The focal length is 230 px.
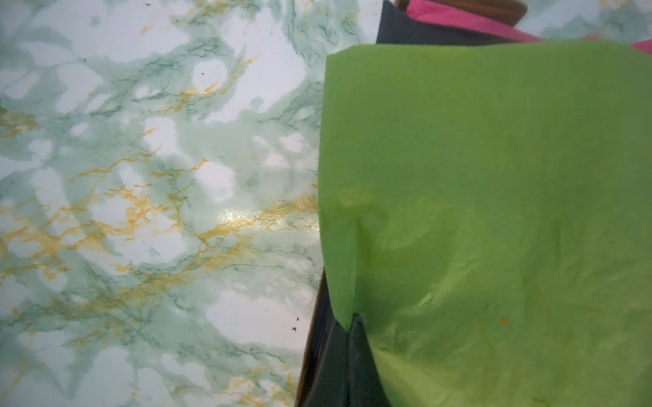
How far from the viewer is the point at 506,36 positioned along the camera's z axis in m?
0.102

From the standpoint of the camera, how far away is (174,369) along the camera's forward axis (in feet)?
0.584

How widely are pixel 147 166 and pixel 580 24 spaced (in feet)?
1.074

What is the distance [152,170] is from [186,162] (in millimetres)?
28

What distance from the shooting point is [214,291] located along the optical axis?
17.5 cm

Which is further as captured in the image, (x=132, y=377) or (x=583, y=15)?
(x=132, y=377)

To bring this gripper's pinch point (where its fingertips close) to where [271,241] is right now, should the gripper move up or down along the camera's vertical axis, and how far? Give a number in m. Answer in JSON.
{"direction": "up", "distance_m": 0.019}

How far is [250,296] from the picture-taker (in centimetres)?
17.3

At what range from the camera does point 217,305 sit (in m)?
0.175

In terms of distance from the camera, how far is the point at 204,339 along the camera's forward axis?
0.577ft

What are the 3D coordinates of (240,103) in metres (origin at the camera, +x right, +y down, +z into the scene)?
(-0.078, -0.066, 0.171)

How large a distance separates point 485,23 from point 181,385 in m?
0.294

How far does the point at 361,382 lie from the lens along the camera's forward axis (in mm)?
60

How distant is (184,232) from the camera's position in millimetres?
176

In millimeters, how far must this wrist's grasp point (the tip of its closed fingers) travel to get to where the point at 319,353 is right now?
43

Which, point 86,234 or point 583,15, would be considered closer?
point 583,15

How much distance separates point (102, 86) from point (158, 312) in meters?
0.173

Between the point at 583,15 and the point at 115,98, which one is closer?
the point at 583,15

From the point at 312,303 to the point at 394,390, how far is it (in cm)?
7.2

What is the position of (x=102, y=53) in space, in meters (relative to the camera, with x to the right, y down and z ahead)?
(-0.191, -0.106, 0.179)

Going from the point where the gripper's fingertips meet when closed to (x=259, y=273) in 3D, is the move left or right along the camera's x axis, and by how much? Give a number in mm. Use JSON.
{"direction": "left", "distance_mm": 63}

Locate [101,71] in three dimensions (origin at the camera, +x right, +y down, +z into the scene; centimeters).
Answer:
(-19.1, -9.3, 17.9)

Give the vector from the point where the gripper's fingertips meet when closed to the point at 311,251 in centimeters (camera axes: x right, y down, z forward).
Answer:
(-2.3, -1.2, 7.5)

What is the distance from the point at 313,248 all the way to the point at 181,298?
0.111 metres

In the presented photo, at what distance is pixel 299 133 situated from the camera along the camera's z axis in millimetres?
168
